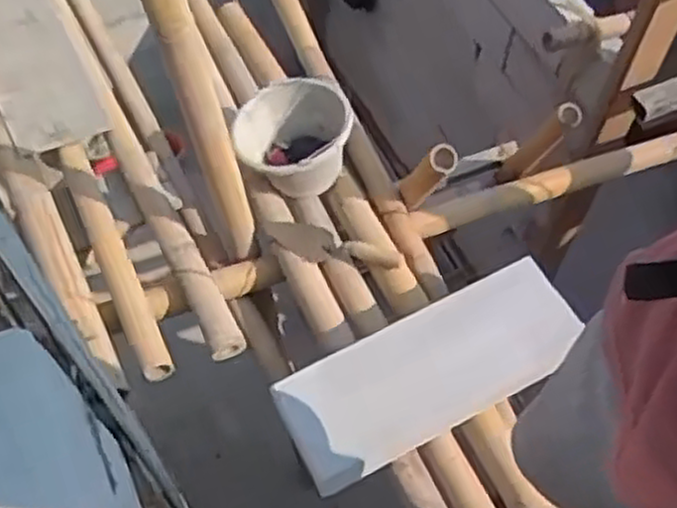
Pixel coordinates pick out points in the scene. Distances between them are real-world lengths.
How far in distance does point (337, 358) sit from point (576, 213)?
1.537 m

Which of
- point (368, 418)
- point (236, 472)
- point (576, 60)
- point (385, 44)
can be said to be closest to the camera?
point (368, 418)

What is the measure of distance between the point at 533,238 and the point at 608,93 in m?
0.675

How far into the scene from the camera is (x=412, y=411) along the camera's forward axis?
1.254 meters

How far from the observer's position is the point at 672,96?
5.747ft

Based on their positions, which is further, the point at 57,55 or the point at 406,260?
the point at 57,55

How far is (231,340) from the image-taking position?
1452mm

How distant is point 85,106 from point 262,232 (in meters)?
0.487

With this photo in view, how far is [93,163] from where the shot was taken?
5.418 ft

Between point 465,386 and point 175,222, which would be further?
point 175,222

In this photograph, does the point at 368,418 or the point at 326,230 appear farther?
the point at 326,230

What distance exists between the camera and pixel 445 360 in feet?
4.251

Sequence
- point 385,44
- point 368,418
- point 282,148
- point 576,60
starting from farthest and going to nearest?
point 385,44
point 576,60
point 282,148
point 368,418

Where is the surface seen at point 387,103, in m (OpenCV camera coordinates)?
(0.170, -0.512, 2.587)

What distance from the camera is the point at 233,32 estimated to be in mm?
1923

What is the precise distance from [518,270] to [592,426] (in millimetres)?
678

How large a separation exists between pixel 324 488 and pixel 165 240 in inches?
24.22

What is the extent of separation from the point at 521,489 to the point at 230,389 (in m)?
1.771

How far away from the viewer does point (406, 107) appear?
102.48 inches

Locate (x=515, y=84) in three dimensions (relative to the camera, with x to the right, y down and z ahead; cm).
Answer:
(56.3, -53.2, 236.0)

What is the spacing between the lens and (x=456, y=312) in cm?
133.1

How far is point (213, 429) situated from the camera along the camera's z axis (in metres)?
2.806

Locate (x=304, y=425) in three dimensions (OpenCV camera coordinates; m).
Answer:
(-0.055, 0.288, 1.254)
